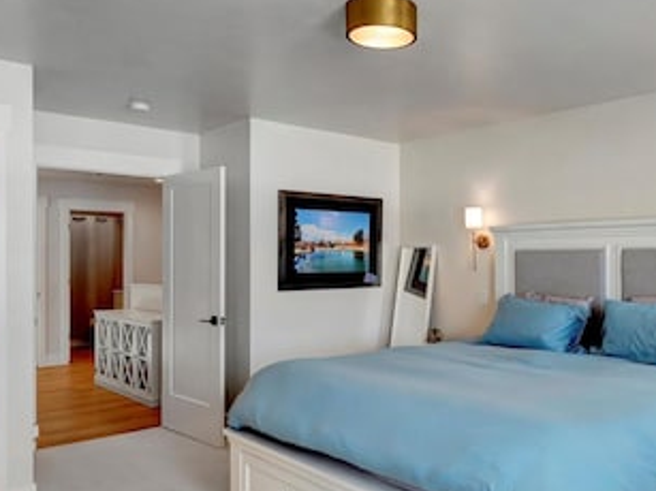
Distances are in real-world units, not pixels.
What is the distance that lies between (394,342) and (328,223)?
1.15 m

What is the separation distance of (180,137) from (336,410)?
343cm

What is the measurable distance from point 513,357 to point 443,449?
1.48m

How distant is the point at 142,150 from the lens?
540 centimetres

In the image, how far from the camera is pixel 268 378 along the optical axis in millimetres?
3367

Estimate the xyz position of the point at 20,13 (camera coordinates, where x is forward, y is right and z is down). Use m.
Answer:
(3.04, -1.27, -0.99)

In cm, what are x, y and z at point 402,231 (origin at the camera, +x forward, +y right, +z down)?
(579, 70, -12)

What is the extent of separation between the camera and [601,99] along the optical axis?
13.1 ft

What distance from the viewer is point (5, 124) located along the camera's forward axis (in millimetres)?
3769

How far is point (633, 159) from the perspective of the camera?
3.94m

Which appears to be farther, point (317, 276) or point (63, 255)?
point (63, 255)

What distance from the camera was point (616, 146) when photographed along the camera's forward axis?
159 inches

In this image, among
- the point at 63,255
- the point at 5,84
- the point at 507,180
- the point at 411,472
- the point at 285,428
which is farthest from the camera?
the point at 63,255

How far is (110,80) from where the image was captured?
4047 mm

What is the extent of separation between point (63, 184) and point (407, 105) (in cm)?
538

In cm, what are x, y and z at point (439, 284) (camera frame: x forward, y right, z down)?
(541, 96, 34)

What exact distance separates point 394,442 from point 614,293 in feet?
7.06

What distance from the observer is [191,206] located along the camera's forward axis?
17.0ft

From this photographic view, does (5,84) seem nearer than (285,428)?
No

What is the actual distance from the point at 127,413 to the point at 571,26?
16.5 feet

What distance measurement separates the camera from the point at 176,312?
5391 millimetres

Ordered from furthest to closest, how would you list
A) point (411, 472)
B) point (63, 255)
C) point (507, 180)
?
point (63, 255), point (507, 180), point (411, 472)

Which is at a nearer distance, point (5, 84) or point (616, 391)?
point (616, 391)
